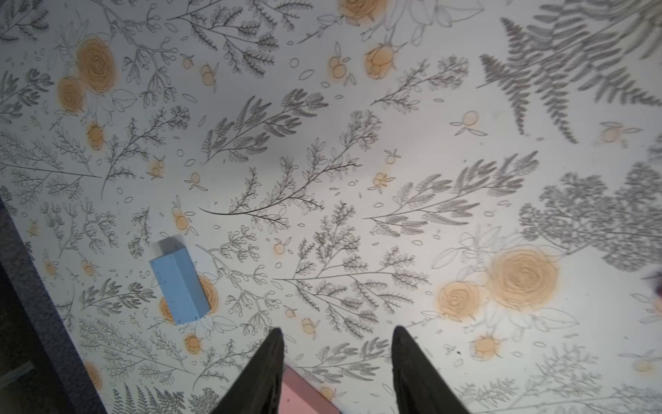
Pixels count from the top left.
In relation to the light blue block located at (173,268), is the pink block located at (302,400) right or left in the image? right
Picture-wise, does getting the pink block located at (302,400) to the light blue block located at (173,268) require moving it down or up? up
